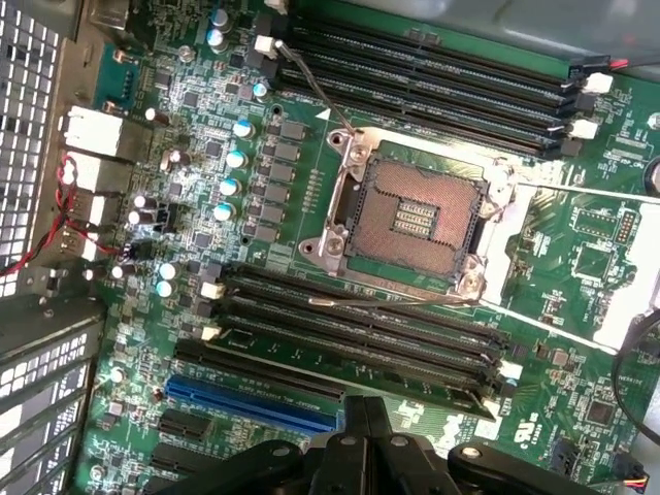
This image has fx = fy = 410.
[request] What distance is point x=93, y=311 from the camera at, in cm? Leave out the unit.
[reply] 20.8
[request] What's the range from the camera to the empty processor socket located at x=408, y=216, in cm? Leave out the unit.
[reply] 20.3
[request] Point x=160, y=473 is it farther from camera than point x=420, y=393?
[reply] yes
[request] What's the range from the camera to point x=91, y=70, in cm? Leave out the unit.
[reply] 18.3
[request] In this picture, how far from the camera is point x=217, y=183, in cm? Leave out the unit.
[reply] 20.6
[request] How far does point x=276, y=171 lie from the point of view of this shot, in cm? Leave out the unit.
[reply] 19.8
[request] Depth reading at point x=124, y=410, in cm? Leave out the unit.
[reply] 22.1
